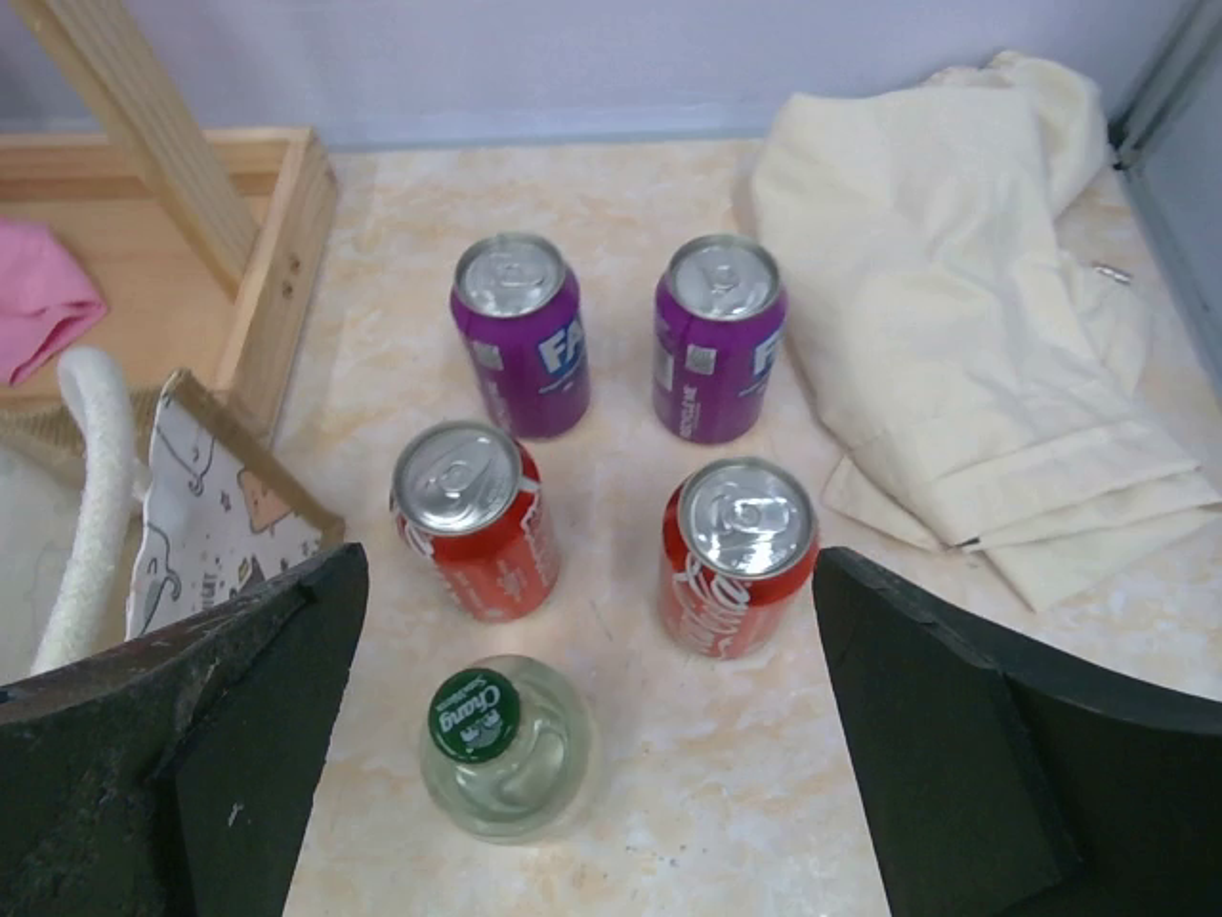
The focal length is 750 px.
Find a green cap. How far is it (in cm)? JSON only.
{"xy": [493, 751], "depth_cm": 20.7}
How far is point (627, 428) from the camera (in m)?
0.449
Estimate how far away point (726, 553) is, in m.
0.289
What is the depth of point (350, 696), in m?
0.381
